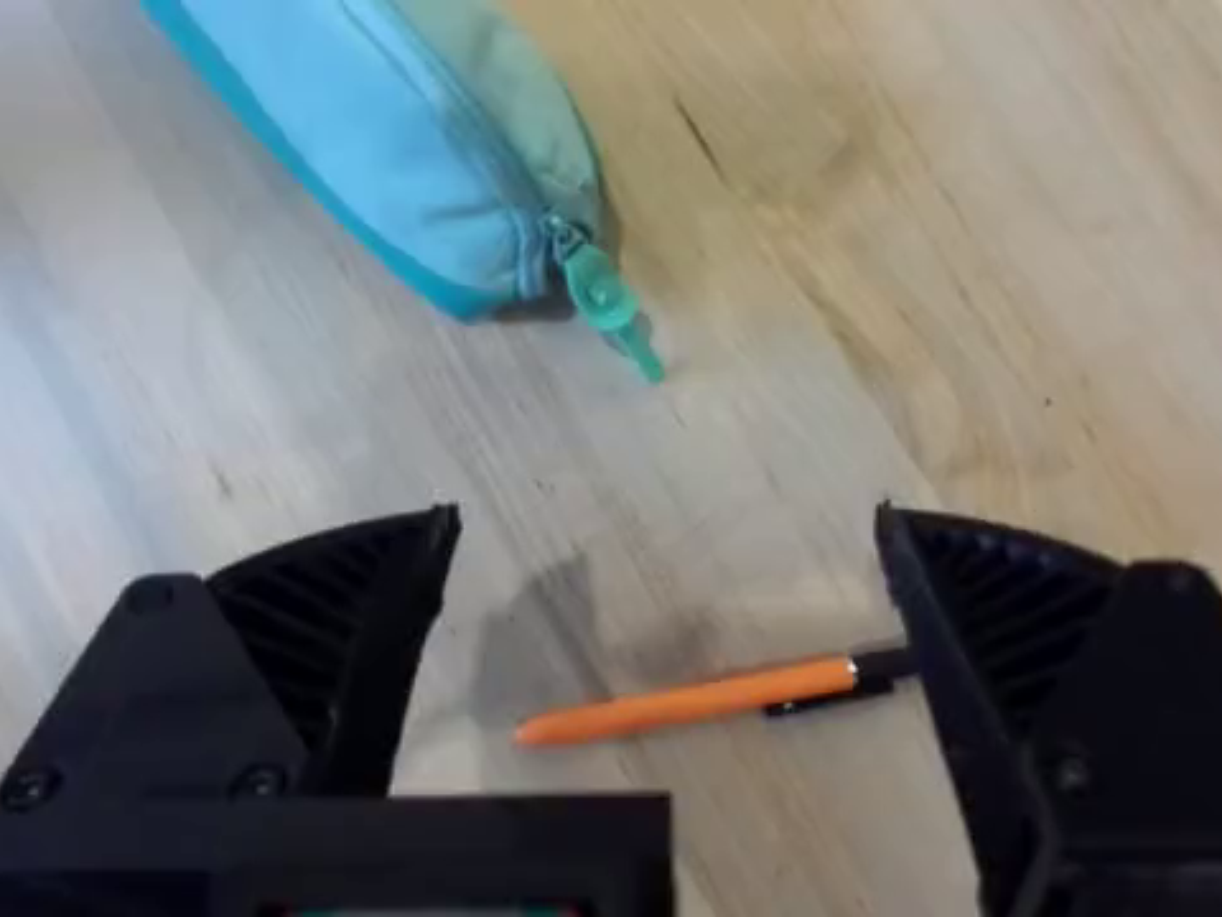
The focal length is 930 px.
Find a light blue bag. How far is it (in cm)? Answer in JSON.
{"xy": [398, 92], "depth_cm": 25.5}
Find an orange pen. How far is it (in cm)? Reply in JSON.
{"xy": [787, 689], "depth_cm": 30.5}
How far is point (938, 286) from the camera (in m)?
0.329
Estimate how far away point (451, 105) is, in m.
0.254
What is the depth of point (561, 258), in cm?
28.9
